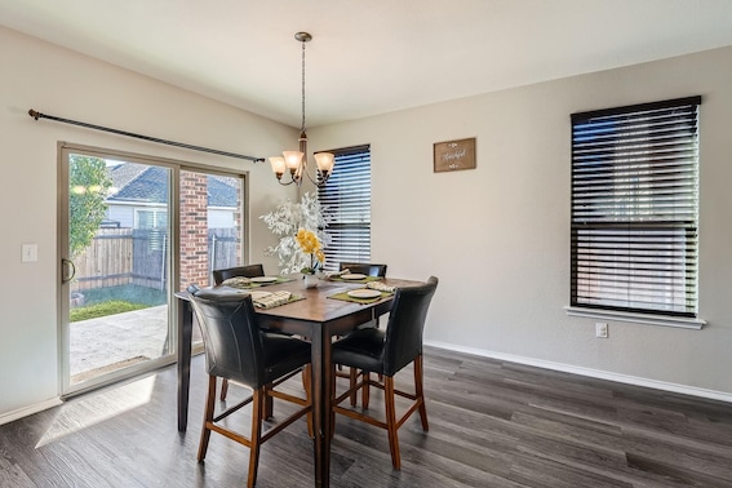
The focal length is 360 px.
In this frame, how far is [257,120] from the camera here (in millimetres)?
4227

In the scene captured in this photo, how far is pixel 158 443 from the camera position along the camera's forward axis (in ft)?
7.23

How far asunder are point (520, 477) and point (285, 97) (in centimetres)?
365

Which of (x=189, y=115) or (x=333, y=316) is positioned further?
(x=189, y=115)

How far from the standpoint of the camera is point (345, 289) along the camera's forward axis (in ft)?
8.30

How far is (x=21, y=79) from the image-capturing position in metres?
2.47

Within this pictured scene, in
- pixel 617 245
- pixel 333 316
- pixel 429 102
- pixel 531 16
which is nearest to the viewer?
pixel 333 316

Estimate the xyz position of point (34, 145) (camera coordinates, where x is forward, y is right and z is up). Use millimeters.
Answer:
(2536, -2336, 700)

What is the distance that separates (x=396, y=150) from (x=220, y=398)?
299 cm

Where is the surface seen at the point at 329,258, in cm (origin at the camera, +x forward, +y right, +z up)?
(472, -47, -19)

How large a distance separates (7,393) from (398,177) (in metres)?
3.68

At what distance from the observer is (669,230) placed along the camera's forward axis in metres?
2.82

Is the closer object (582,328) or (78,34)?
(78,34)

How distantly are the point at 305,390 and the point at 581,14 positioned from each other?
3194 mm

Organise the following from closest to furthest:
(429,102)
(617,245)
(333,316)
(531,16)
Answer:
(333,316), (531,16), (617,245), (429,102)

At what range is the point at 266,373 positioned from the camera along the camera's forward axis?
1.88 meters

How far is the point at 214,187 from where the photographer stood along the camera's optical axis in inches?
153

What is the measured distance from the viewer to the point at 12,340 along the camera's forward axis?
2494 millimetres

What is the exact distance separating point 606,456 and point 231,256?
12.2 ft

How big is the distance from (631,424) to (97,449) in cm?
334

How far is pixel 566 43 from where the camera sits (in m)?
2.57

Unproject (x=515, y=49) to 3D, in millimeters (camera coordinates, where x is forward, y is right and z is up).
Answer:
(2674, 1144, 1485)

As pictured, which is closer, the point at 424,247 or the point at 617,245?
the point at 617,245
